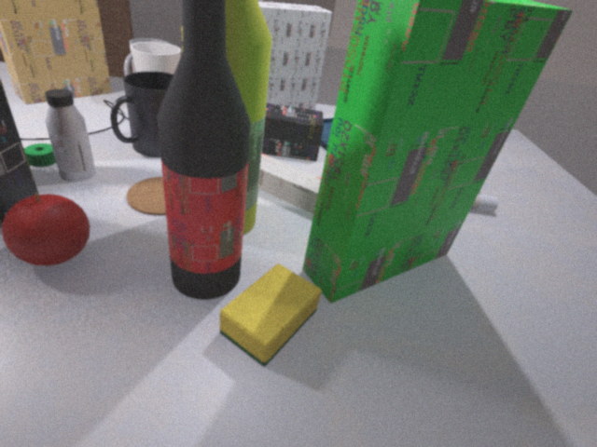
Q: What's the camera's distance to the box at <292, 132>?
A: approx. 25.5 in
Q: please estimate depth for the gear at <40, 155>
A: approx. 21.1 in
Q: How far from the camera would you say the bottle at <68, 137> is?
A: approx. 19.3 in
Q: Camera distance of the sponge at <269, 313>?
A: approx. 13.8 in
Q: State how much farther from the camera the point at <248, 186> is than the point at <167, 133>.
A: approx. 6.1 in
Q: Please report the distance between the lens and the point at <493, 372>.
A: approx. 14.8 in
